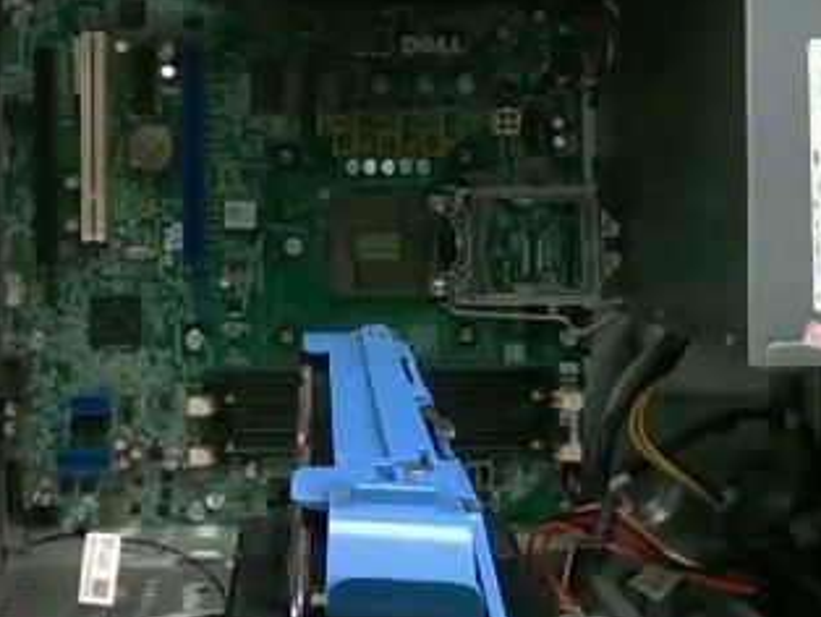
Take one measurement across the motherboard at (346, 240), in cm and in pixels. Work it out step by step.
Actual span: about 24.3 cm
Endpoints: (3, 240), (602, 240)
Span in the image = 602 - 3 = 599 px
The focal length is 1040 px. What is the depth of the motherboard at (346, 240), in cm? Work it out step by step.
Distance from the camera = focal length * actual span / span in the image = 1040 * 24.3 / 599 = 42.2 cm
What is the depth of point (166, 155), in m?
0.42
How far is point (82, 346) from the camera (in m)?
0.43
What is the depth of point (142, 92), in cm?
42.4
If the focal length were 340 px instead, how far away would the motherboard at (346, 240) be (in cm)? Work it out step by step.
Distance from the camera = focal length * actual span / span in the image = 340 * 24.3 / 599 = 13.8 cm
